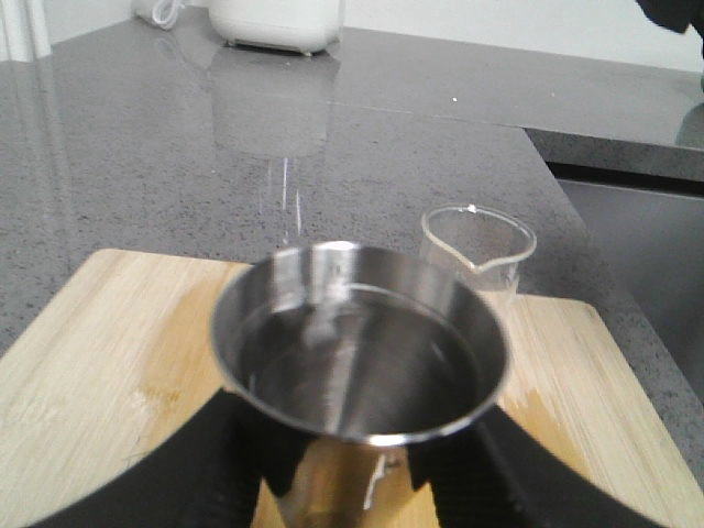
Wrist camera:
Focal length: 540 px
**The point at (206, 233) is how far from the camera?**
14 in

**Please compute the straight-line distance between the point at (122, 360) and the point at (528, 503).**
8 in

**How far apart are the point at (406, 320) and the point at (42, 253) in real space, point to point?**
11 in

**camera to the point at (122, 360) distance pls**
9 in

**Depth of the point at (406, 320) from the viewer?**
4 in

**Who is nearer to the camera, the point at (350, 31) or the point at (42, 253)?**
The point at (42, 253)

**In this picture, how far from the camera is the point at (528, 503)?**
3 in

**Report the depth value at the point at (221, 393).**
4 in

